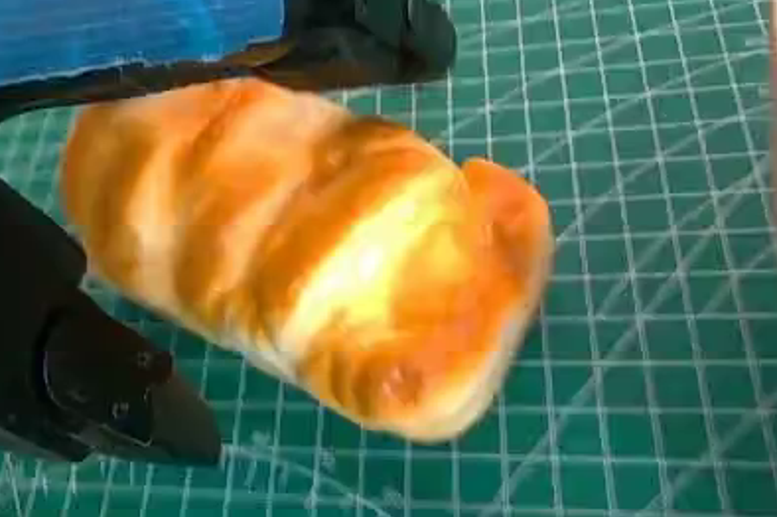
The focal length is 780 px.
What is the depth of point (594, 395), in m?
0.15
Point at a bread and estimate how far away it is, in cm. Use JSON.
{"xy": [290, 225], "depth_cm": 14.1}
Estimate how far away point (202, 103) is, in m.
0.16
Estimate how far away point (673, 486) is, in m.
0.14
